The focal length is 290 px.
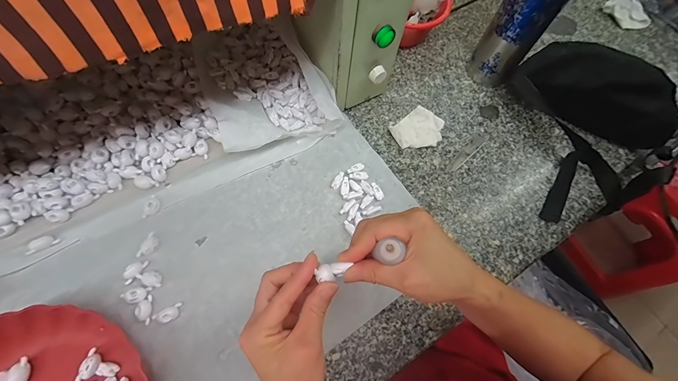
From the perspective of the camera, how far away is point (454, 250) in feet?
0.780

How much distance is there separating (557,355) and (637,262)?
1459 mm

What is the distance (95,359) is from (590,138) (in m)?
0.809

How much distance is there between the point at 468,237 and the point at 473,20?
48.5 cm

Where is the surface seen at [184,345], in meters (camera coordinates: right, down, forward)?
(-0.185, 0.186, 0.352)

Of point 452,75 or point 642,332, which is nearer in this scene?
point 452,75

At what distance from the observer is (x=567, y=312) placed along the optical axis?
39.48 inches

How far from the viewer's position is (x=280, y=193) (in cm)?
44.5

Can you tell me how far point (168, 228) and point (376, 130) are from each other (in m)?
0.353

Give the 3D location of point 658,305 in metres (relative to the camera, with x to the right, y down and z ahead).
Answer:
(1.245, 0.446, 1.144)

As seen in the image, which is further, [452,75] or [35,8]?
[452,75]

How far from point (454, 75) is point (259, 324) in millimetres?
549

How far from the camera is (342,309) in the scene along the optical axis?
38.5 centimetres

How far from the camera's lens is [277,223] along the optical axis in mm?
425

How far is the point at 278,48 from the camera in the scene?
1.716 ft

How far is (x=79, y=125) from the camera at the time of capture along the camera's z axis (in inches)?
16.46

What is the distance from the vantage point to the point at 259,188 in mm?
445

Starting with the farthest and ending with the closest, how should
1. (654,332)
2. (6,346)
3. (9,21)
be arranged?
(654,332), (6,346), (9,21)

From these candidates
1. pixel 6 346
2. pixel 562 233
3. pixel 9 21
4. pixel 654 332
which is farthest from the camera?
pixel 654 332

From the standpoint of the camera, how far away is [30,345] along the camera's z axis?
0.343 meters

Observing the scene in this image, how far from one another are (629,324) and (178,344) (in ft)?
5.531

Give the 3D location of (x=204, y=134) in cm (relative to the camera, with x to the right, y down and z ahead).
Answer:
(-20.3, -8.5, 44.2)

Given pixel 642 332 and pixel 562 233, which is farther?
pixel 642 332
